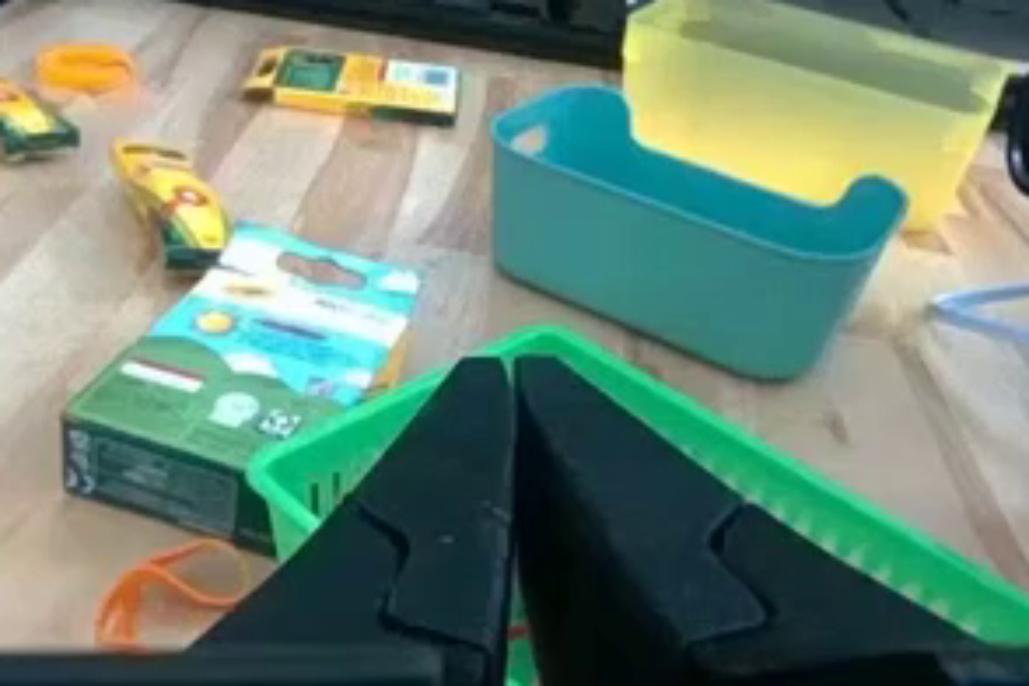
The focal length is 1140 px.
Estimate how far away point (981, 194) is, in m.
0.63
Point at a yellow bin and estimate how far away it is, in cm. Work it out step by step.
Pixel: (792, 96)
Edges: (624, 54), (975, 150)
Span in pixels = sqrt((975 - 624)^2 + (150 - 54)^2) = 364 px
Actual span: about 17.9 cm
Depth = focal length * actual span / span in pixels = 1140 * 17.9 / 364 = 56.1 cm
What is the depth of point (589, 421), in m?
0.09
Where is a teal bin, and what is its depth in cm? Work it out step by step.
Pixel: (715, 264)
Edges: (494, 172), (860, 291)
Span in pixels = sqrt((860 - 494)^2 + (291 - 172)^2) = 385 px
Actual span: about 14.3 cm
Depth = focal length * actual span / span in pixels = 1140 * 14.3 / 385 = 42.3 cm
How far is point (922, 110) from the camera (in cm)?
55.2
